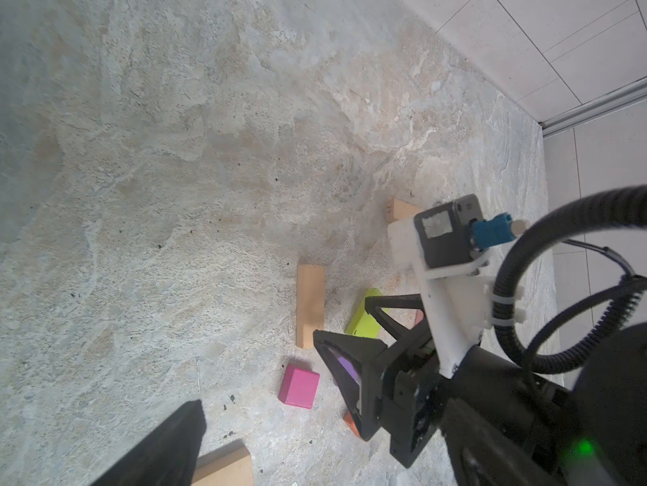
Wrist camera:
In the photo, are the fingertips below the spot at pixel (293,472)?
nope

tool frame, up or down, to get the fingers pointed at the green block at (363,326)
down

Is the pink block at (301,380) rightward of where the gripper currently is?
nope

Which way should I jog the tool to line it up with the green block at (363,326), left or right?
right

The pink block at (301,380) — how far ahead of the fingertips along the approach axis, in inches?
4.6

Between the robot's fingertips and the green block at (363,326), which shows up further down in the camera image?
the robot's fingertips

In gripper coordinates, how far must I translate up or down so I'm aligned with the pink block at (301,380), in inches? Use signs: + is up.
-4.7

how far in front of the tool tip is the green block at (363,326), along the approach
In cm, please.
17.4

